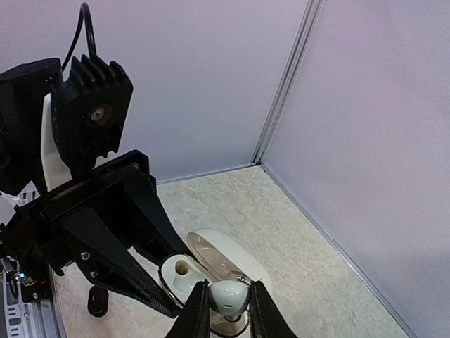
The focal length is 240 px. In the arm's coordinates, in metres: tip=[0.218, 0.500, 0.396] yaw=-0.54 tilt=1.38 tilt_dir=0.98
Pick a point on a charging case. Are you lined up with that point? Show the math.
Charging case: pixel (221, 260)
Spot straight below the gripper: (228, 291)
Error right in the picture ≈ -0.003 m
Error up in the picture ≈ 0.017 m
Picture right, in the arm's axes = (cos(yaw), sin(yaw)) = (cos(-0.54), sin(-0.54)) = (0.858, -0.514)
Picture up, in the arm's axes = (-sin(yaw), cos(yaw)) = (0.514, 0.858)
Move = error right × picture right + error up × picture up = -0.003 × (0.858, -0.514) + 0.017 × (0.514, 0.858) = (0.006, 0.016) m
Target = tip + move = (0.218, 0.500) + (0.006, 0.016) = (0.224, 0.516) m
Length of the move = √(0.006² + 0.016²) = 0.017 m
Lined up (within 0.02 m)? 0.017 < 0.02, so yes
